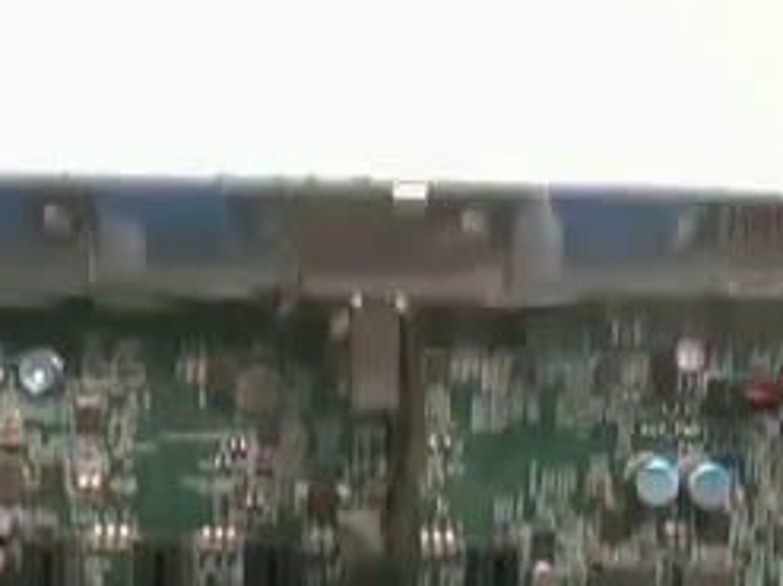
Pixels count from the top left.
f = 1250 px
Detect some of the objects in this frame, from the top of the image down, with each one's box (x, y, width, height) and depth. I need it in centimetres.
- blue capacitor: [628, 453, 54, 57], 22.8 cm
- blue capacitor: [685, 456, 50, 57], 23.0 cm

